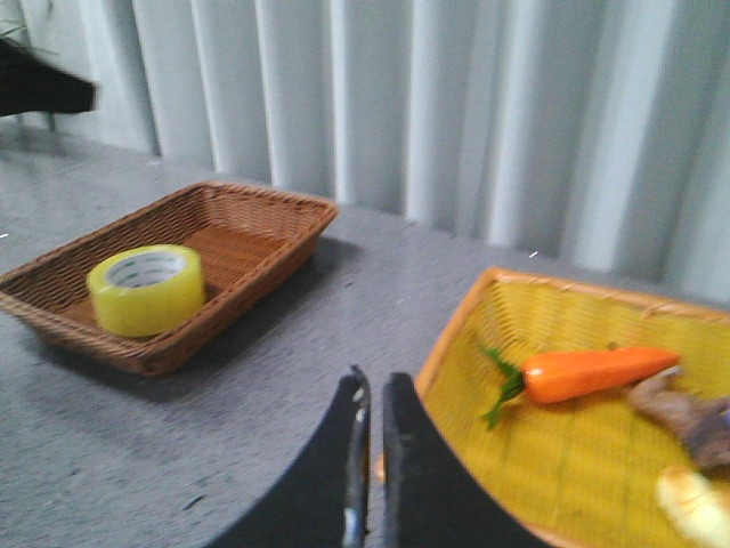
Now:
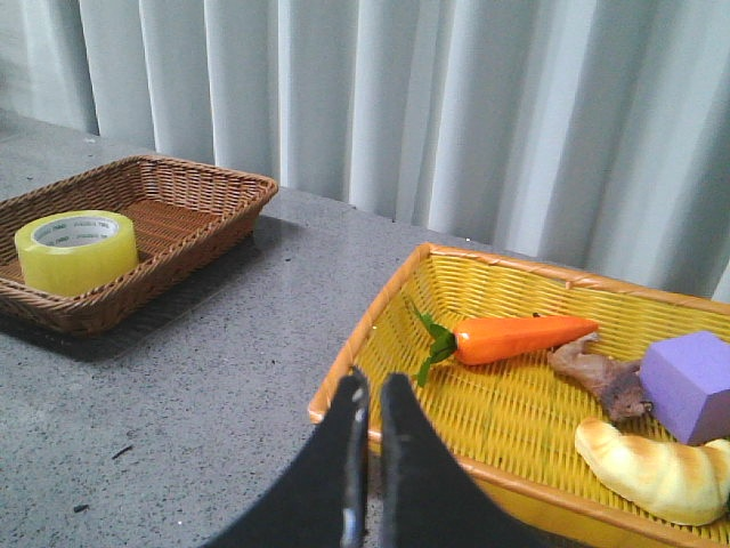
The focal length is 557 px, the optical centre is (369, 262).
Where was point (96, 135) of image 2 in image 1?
[159, 156]
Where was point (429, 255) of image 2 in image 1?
[495, 281]
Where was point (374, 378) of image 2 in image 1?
[443, 421]
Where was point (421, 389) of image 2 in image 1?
[492, 432]
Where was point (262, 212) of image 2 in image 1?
[322, 234]
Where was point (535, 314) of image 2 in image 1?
[611, 344]
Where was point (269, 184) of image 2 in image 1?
[329, 207]
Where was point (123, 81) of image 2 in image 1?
[183, 103]
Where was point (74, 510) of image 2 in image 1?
out of view
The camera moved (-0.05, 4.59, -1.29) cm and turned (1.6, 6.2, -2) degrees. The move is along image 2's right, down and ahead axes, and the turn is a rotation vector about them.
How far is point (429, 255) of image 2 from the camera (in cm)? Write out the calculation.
In image 1: (495, 281)
Lens distortion: small
With the camera's turn undone = (495, 281) rotated by (-1.6, -6.2, 2) degrees = (432, 299)
Shift in y = 299 - 255 = 44 px
Pixels from centre = 299 - 262 = 37 px
Depth = (focal length × move down - pixels from centre × move ahead) / shift = (557 × 4.59 - 37 × (-1.29)) / 44 = (2556.63 - (-47.73)) / 44 = 2604.36 / 44 = 59.2 cm
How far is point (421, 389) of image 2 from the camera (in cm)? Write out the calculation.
In image 1: (492, 432)
Lens distortion: small
With the camera's turn undone = (492, 432) rotated by (-1.6, -6.2, 2) degrees = (425, 449)
Shift in y = 449 - 389 = 60 px
Pixels from centre = 449 - 262 = 187 px
Depth = (focal length × move down - pixels from centre × move ahead) / shift = (557 × 4.59 - 187 × (-1.29)) / 60 = (2556.63 - (-241.23)) / 60 = 2797.86 / 60 = 46.6 cm
